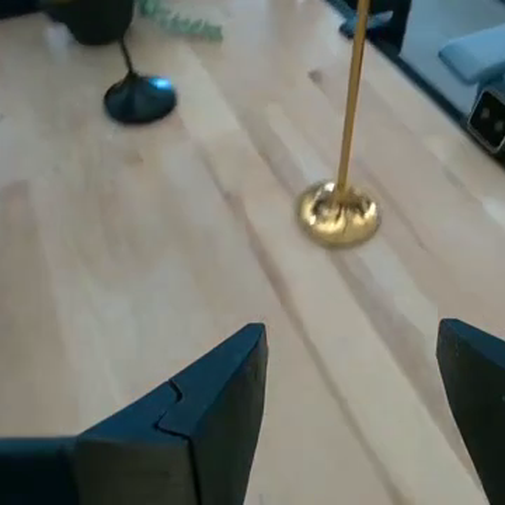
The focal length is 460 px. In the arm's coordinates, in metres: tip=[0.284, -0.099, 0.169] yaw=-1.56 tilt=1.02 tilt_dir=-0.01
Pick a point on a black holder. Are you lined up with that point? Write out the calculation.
Black holder: at (142, 96)
Spot straight below the gripper: (317, 493)
Gap right in the image ~ -0.163 m
Gap up in the image ~ 0.333 m
Image right, in the arm's axes = (cos(yaw), sin(yaw)) = (cos(-1.56), sin(-1.56)) = (0.011, -1.000)
Image up, in the arm's axes = (-sin(yaw), cos(yaw)) = (1.000, 0.011)
Move = gap right * image right + gap up * image up = -0.163 * (0.011, -1.000) + 0.333 * (1.000, 0.011) = (0.331, 0.167) m
Target = tip + move = (0.284, -0.099) + (0.331, 0.167) = (0.615, 0.068) m
Distance to move = sqrt(0.331**2 + 0.167**2) = 0.371 m
Lined up (within 0.02 m)? 0.371 >= 0.02, so no
